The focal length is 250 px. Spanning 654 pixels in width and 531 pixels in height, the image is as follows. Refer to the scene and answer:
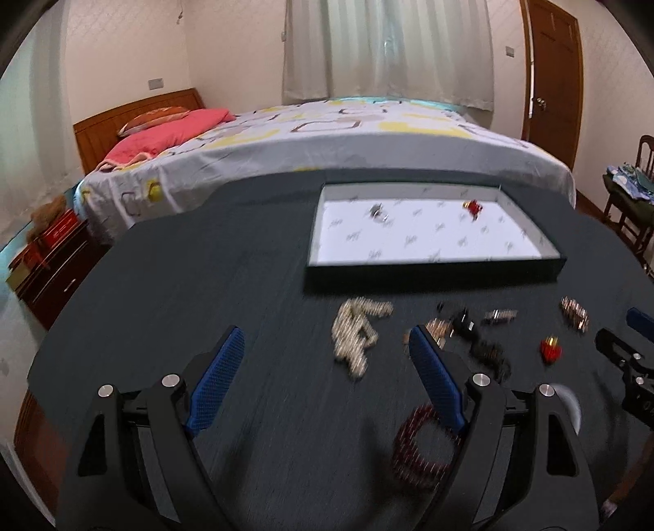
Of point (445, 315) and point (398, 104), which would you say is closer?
point (445, 315)

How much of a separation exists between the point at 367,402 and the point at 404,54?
2.04m

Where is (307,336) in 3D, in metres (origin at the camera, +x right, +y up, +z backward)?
(-0.017, -0.064, -0.218)

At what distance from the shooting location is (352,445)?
0.14m

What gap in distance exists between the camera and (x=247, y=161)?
24.87 inches

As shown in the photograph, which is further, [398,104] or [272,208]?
[398,104]

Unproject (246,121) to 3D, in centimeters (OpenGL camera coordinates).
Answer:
(-43.8, 76.9, -115.9)

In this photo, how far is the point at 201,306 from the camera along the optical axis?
0.25 meters

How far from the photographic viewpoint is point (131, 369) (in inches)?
7.36

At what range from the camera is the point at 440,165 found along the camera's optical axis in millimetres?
551

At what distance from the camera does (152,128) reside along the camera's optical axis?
0.94m

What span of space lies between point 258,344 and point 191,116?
5.132 feet

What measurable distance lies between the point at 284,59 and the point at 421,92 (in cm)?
110.0

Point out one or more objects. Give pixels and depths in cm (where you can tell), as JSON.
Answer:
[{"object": "red-and-gold charm", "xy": [473, 208], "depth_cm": 35.2}, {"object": "dark nightstand", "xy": [49, 266]}, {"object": "pearl ring", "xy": [378, 213]}, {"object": "pearl strand", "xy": [356, 331]}, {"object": "red charm", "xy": [551, 349]}, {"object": "dark red bead bracelet", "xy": [421, 449]}]

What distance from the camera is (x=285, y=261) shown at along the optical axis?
0.30m

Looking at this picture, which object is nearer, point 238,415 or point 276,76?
point 238,415

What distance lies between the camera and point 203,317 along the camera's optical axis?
242mm

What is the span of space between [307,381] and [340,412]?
38mm
